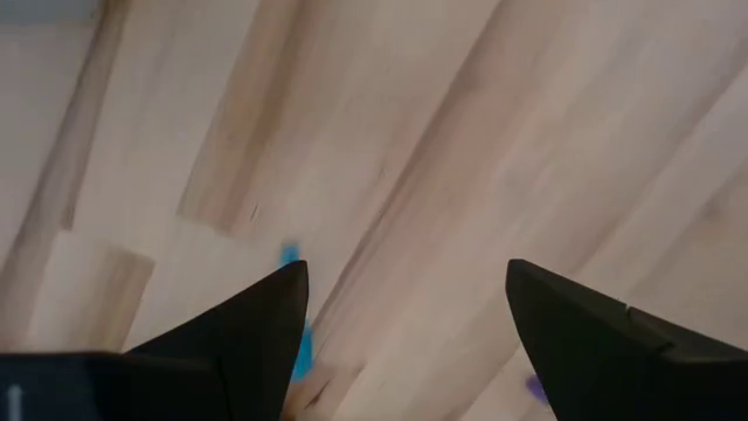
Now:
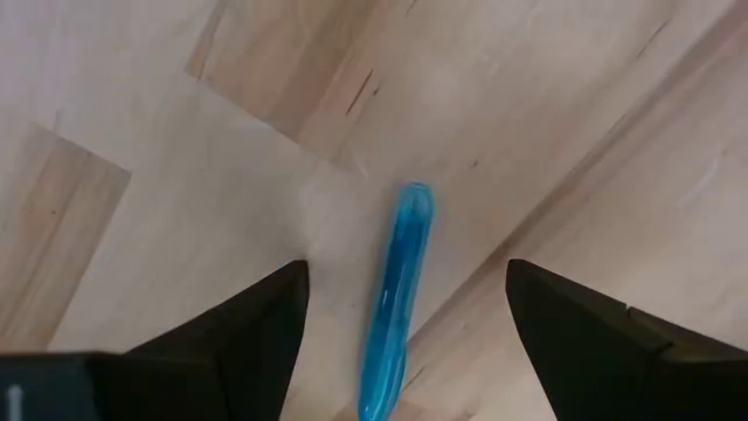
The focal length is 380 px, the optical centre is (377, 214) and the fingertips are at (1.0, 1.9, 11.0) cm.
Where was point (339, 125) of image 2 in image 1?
[248, 226]
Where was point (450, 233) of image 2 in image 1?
[317, 261]
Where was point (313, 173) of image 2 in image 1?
[240, 249]
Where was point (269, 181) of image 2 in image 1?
[220, 256]
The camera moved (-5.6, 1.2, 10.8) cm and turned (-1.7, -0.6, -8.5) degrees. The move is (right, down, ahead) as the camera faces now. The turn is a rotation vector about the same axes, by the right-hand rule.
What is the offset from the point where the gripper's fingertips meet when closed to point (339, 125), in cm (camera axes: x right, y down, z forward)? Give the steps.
Same point in image 1: (248, 226)
Lens distortion: small
Without the rotation = (248, 226) rotated by (1.7, 0.6, 8.5) degrees = (253, 196)
Shift in x = 253 - 339 = -86 px
Pixels from centre = 253 - 377 = -124 px
Depth = (focal length × move right - pixels from centre × move ahead) / shift = (380 × (-5.6) - (-124) × 10.8) / (-86) = (-2128 - (-1339.2)) / (-86) = -788.8 / (-86) = 9.2 cm
Right of the camera = (x - centre x) × depth / focal length = (339 - 377) × 9.2 / 380 = -0.9 cm
Down from the camera = (y - centre y) × depth / focal length = (125 - 214) × 9.2 / 380 = -2.2 cm
From the fingertips = (right, down, depth) - fingertips = (-0.9, -2.2, 9.2) - (1.0, 1.9, 11.0) = (-1.9, -4.1, -1.8) cm
If I closed now, would that point be between the fingertips? no
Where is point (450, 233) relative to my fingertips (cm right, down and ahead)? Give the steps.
Same point in image 1: (317, 261)
Lens distortion: small
Without the rotation = (317, 261) rotated by (1.7, 0.6, 8.5) degrees = (316, 241)
Shift in x = 316 - 450 = -134 px
Pixels from centre = 316 - 377 = -61 px
Depth = (focal length × move right - pixels from centre × move ahead) / shift = (380 × (-5.6) - (-61) × 10.8) / (-134) = (-2128 - (-658.8)) / (-134) = -1469.2 / (-134) = 11.0 cm
Right of the camera = (x - centre x) × depth / focal length = (450 - 377) × 11.0 / 380 = 2.1 cm
Down from the camera = (y - centre y) × depth / focal length = (233 - 214) × 11.0 / 380 = 0.6 cm
From the fingertips = (right, down, depth) - fingertips = (2.1, 0.6, 11.0) - (1.0, 1.9, 11.0) = (1.1, -1.3, 0.0) cm
If I closed now, would that point be between the fingertips? maybe
